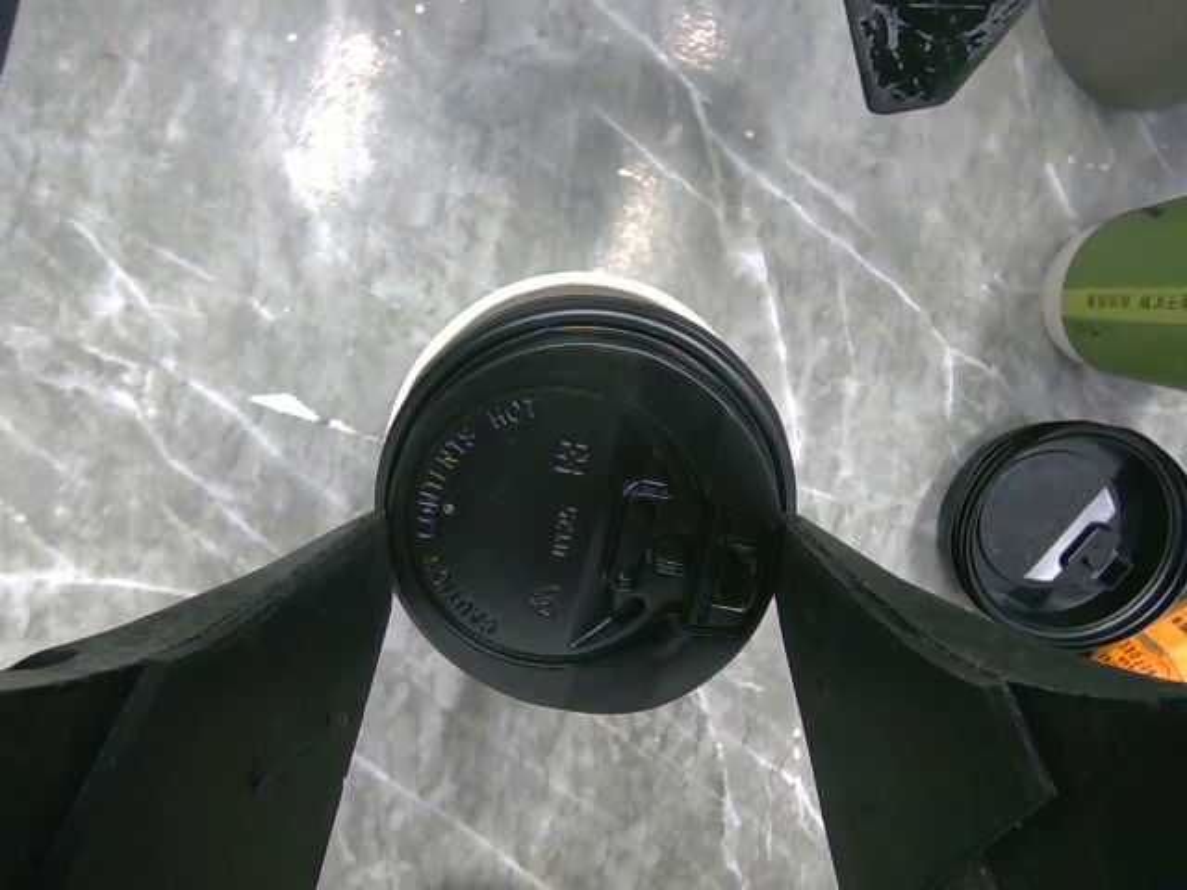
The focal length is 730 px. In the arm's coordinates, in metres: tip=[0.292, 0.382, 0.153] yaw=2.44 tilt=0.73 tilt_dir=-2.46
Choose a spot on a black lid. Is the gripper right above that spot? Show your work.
Black lid: pixel (583, 492)
Spot straight below the gripper: (581, 531)
Offset right in the image ≈ 0.000 m
Offset up in the image ≈ 0.009 m
Image right, in the arm's axes = (cos(yaw), sin(yaw)) = (cos(2.44), sin(2.44)) = (-0.764, 0.645)
Image up, in the arm's axes = (-sin(yaw), cos(yaw)) = (-0.645, -0.764)
Move = offset right × image right + offset up × image up = 0.000 × (-0.764, 0.645) + 0.009 × (-0.645, -0.764) = (-0.006, -0.007) m
Goal = tip + move = (0.292, 0.382) + (-0.006, -0.007) = (0.286, 0.375) m
Distance to move = √((-0.006)² + (-0.007)²) = 0.009 m
Lined up (within 0.02 m)? 0.009 < 0.02, so yes
